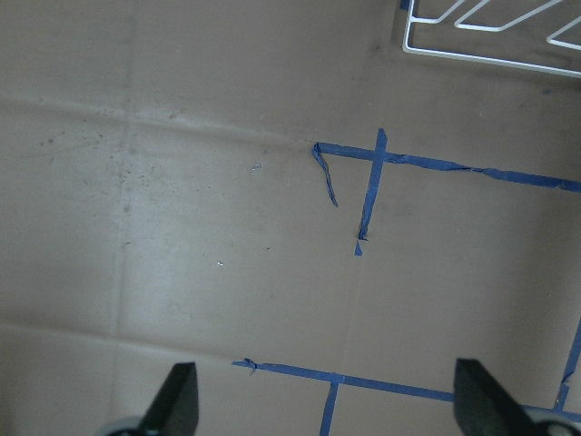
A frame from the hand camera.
depth reading for point (270, 411) (inches): 18
point (267, 292) camera range (inches): 17
distance from camera to point (398, 104) (inches): 16
depth reading for point (306, 413) (inches): 18
Distance (point (398, 104), point (267, 292)) (inches): 9
